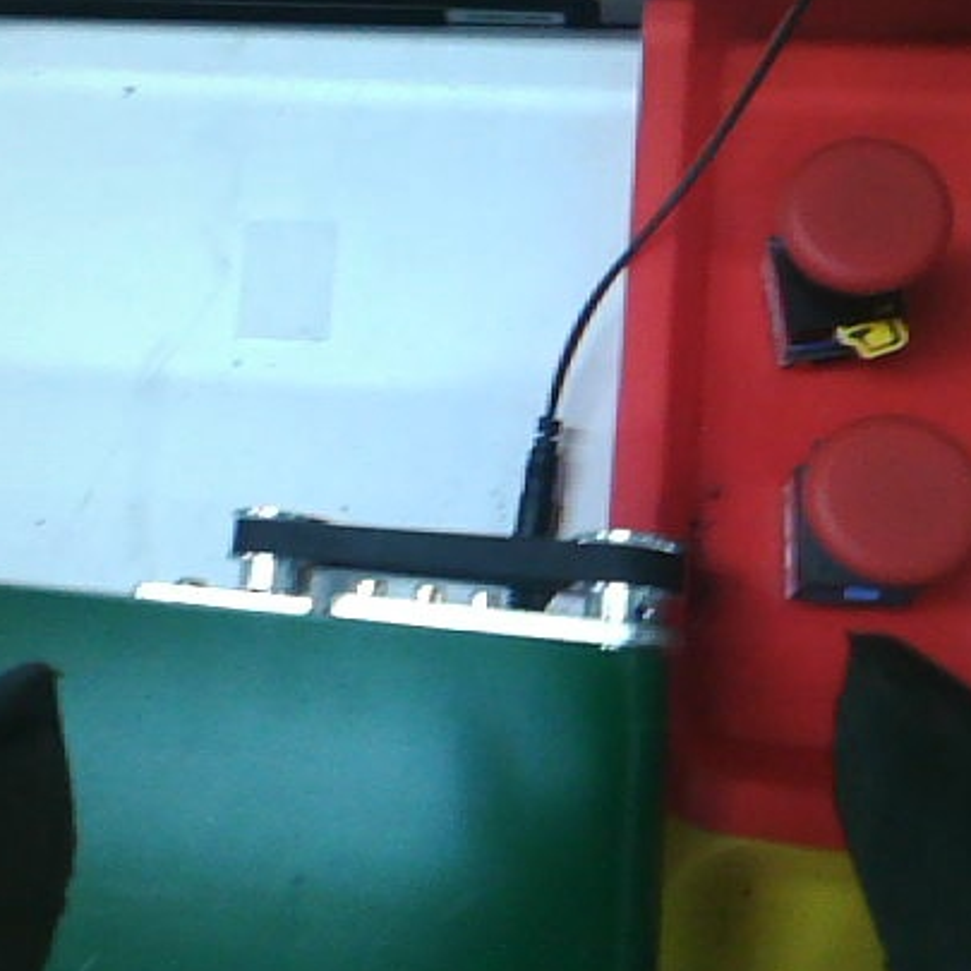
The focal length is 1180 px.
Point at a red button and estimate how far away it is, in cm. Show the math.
Position in the image: (866, 216)
Endpoints: (780, 216), (950, 216)
Apparent size = 950 - 780 = 170 px
True size ≈ 3.7 cm
Depth = focal length · true size / apparent size = 1180 · 3.7 / 170 = 25.7 cm
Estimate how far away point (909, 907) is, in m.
0.102
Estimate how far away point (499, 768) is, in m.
0.260
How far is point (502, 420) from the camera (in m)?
0.350
